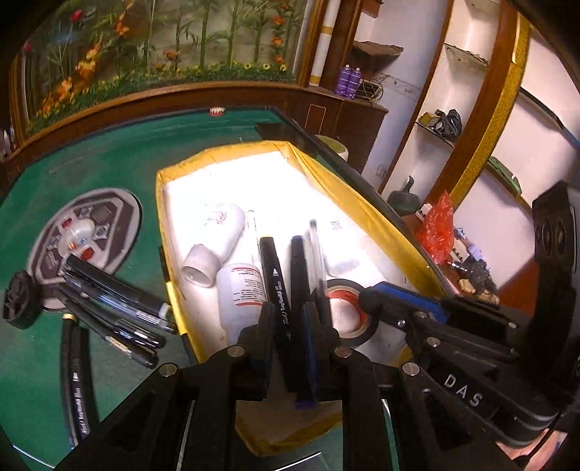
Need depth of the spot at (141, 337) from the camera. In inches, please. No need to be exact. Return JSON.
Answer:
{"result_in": 5}
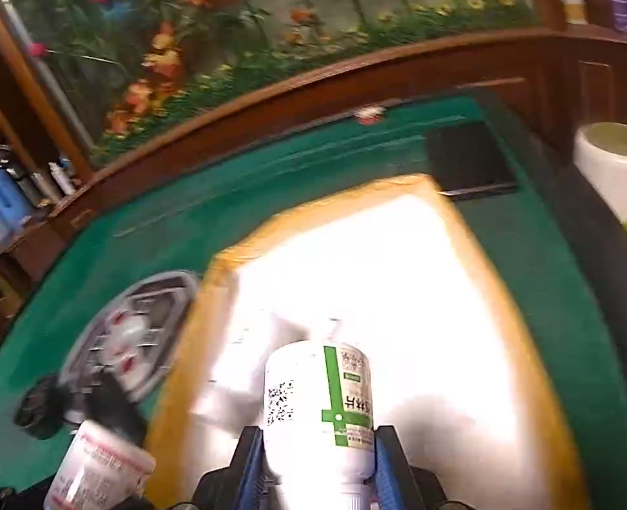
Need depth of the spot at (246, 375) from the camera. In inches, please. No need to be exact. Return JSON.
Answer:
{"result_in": 9}
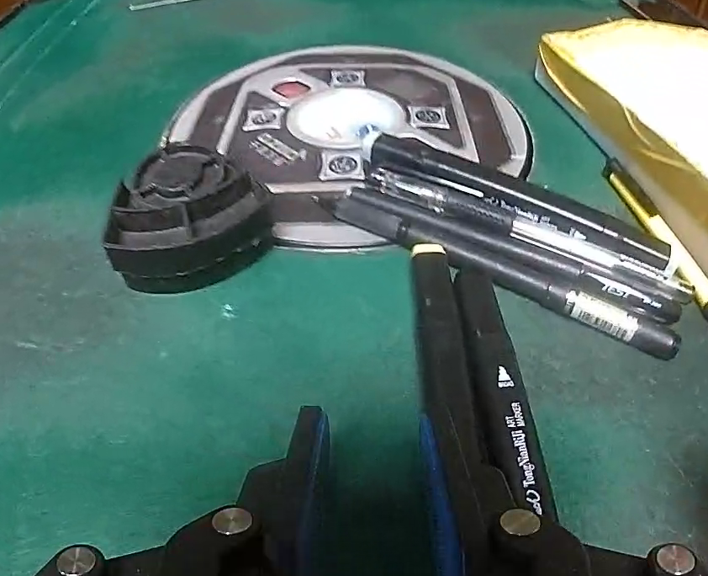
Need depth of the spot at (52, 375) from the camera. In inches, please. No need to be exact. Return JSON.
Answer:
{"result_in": 7}
